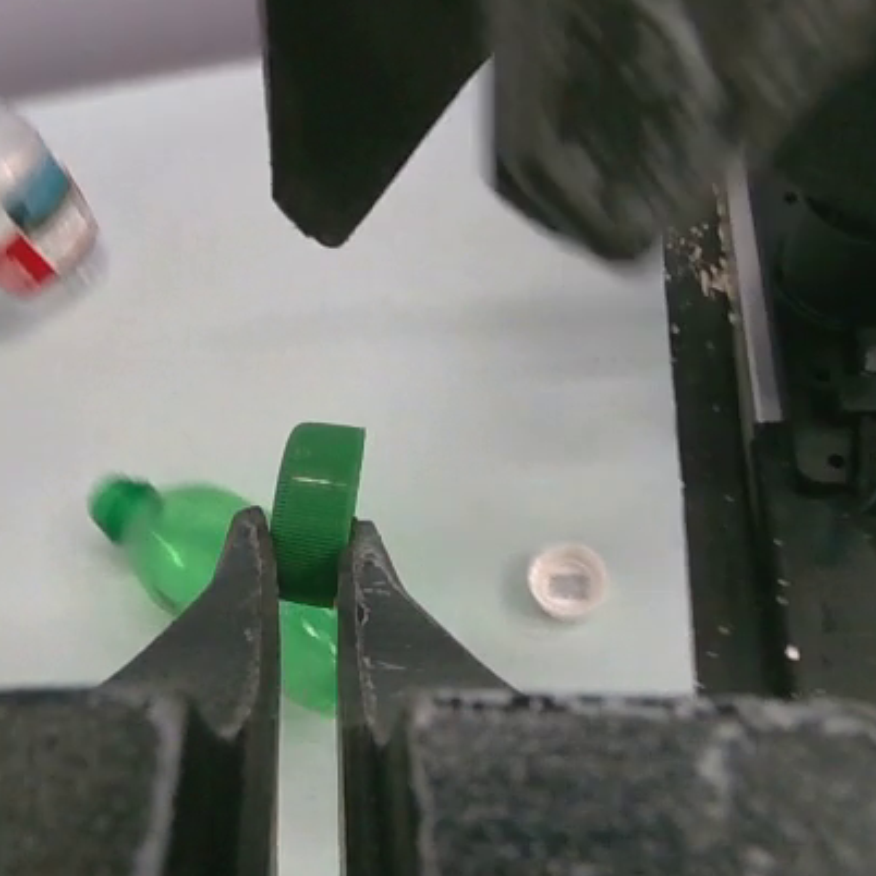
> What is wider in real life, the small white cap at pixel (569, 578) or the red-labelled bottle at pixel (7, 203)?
red-labelled bottle
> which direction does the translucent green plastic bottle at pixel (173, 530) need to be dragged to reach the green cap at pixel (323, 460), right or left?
right
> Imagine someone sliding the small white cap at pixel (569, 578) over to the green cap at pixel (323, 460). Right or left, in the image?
left
